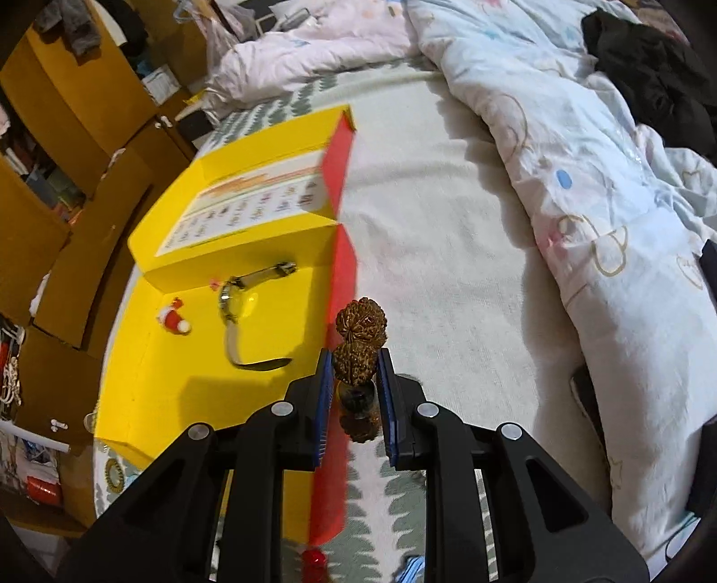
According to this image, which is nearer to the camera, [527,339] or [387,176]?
[527,339]

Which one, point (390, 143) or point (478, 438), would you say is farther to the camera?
point (390, 143)

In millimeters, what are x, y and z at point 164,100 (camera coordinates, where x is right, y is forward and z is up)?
(-1133, 1074, 1119)

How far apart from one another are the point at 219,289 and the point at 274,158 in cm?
25.0

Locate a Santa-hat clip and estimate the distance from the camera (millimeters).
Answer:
[172, 318], 299 millimeters

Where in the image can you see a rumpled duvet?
(582, 157)

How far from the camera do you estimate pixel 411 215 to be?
29.1cm

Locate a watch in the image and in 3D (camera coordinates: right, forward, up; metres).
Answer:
(226, 300), at (-0.129, 0.259, -0.012)

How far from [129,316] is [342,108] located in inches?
18.06

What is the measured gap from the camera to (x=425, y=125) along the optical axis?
377 millimetres

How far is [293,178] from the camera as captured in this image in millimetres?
340

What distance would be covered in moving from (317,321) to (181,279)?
22.4 cm

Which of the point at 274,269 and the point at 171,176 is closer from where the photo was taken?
the point at 274,269

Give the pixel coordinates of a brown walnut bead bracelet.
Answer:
(360, 334)

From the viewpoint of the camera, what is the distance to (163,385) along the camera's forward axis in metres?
0.27

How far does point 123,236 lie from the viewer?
835 mm

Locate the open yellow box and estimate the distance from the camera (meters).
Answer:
[179,358], 0.286 meters

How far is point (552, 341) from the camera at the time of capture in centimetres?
19.2

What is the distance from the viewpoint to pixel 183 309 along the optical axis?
33.3cm

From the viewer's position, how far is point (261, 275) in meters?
0.29

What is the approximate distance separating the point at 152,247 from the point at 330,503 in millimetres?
418

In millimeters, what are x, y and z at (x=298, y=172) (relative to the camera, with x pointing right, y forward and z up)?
(-76, 350, 157)
